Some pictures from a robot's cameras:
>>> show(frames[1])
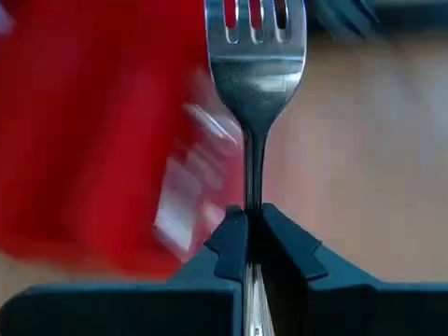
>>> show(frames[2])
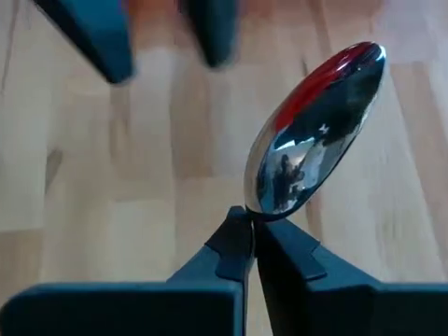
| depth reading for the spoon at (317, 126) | 3 inches. |
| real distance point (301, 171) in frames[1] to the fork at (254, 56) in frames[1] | 8 inches. |
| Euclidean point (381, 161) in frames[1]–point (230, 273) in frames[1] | 11 inches. |
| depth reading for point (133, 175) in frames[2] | 8 inches. |
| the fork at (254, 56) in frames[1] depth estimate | 4 inches. |
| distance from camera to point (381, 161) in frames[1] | 11 inches. |
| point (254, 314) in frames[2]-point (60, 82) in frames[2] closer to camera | Point (254, 314) in frames[2]. |
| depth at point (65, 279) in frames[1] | 11 inches. |
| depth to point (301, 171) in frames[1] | 12 inches. |
